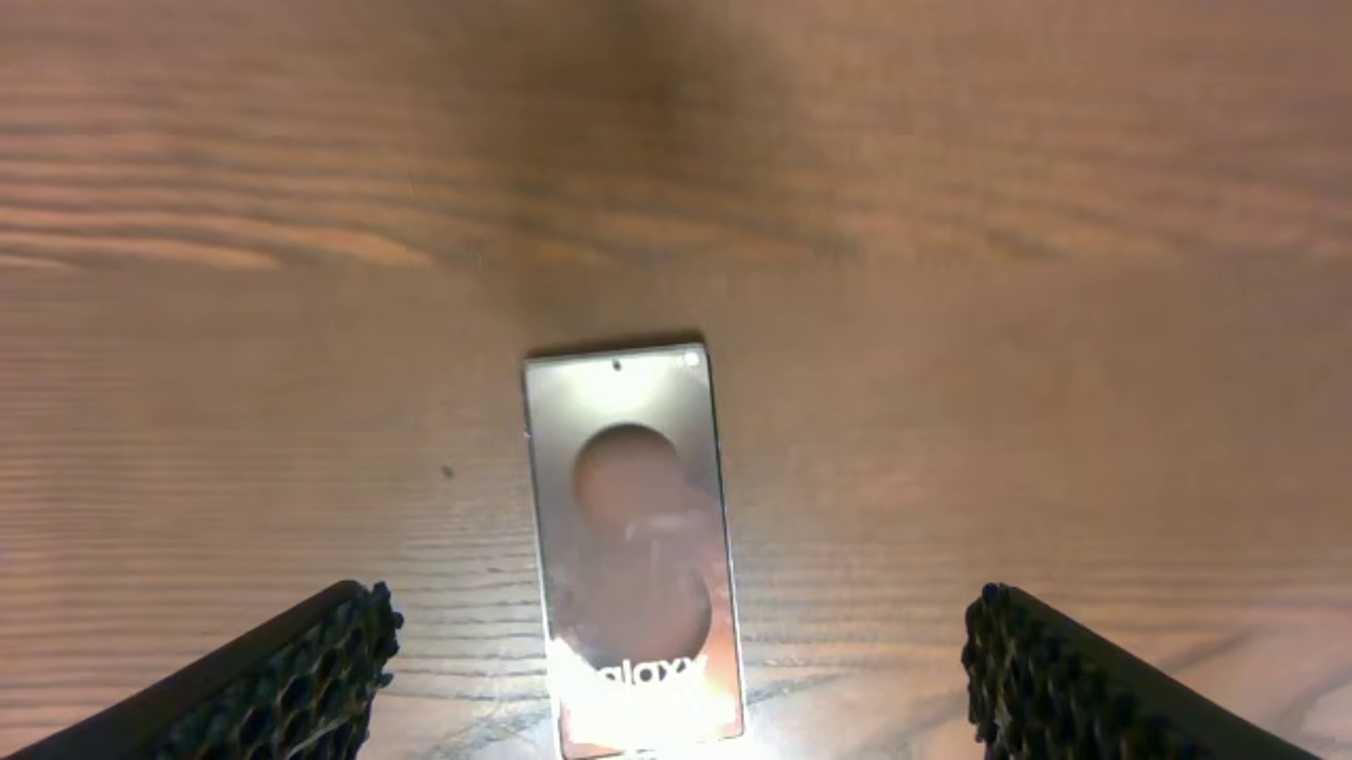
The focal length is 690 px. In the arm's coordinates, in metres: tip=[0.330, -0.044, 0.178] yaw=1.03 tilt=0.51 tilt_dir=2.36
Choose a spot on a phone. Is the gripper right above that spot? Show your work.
Phone: pixel (622, 429)
Where the gripper would land: (618, 480)
Error right in the image ≈ 0.002 m
Error up in the image ≈ 0.021 m
Image right, in the arm's axes = (cos(yaw), sin(yaw)) = (cos(1.03), sin(1.03)) = (0.515, 0.857)
Image up, in the arm's axes = (-sin(yaw), cos(yaw)) = (-0.857, 0.515)
Move = error right × image right + error up × image up = 0.002 × (0.515, 0.857) + 0.021 × (-0.857, 0.515) = (-0.017, 0.013) m
Goal = tip + move = (0.330, -0.044) + (-0.017, 0.013) = (0.313, -0.031) m
Length of the move = √((-0.017)² + 0.013²) = 0.021 m
Lined up (within 0.02 m)? 0.021 ≥ 0.02, so no
